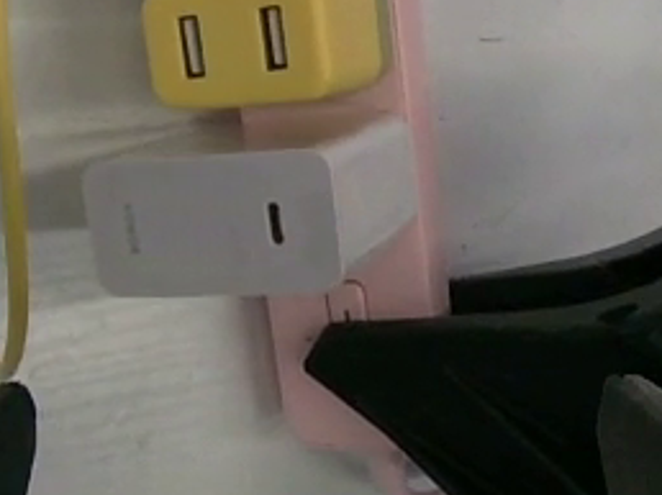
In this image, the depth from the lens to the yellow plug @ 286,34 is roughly 19.4 cm.
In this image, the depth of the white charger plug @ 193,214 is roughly 19.7 cm.
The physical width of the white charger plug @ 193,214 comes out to 2.9 cm.
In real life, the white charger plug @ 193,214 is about 7.3 cm long.
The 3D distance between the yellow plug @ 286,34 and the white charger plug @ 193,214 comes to 3.9 cm.
